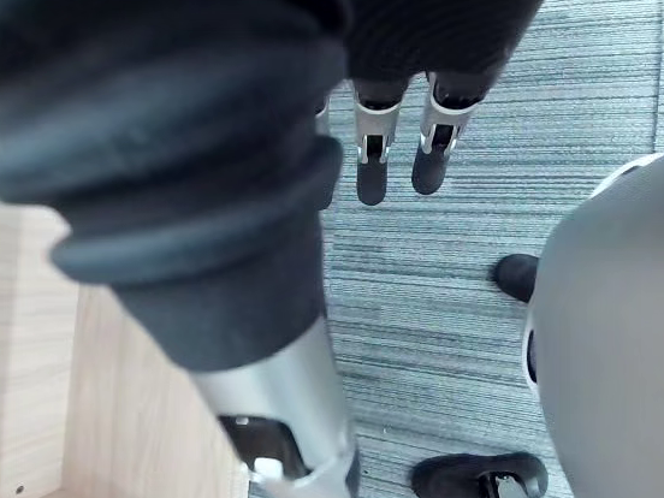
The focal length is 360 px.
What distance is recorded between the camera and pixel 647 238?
146mm

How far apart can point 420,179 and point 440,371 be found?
431 mm

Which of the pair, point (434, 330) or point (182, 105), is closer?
point (182, 105)

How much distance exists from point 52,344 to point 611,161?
0.940m

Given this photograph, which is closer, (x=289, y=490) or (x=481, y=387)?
(x=289, y=490)

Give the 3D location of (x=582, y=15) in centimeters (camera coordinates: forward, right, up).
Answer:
(55.1, 36.4, 33.9)

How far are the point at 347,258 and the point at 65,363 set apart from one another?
551 mm

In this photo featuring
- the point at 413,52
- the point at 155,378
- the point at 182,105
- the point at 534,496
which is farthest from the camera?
the point at 155,378

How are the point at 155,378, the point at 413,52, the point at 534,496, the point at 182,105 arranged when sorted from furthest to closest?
the point at 155,378 → the point at 534,496 → the point at 413,52 → the point at 182,105

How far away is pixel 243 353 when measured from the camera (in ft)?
0.174

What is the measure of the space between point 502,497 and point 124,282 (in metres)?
0.587

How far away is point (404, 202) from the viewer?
60.2 cm

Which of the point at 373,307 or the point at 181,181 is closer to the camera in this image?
the point at 181,181

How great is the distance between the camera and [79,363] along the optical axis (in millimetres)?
668

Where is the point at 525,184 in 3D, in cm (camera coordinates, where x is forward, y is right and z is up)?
(55.1, 28.5, 9.5)

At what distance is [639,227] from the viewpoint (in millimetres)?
153

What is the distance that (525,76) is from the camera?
1.859ft

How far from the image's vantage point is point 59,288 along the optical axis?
65.3 cm

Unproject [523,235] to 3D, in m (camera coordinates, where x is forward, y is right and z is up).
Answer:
(0.544, 0.283, 0.020)

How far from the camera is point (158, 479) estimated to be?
59.6 cm

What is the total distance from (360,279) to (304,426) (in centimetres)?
55.3

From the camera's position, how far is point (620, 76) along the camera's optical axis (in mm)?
529

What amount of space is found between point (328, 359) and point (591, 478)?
17.9 centimetres
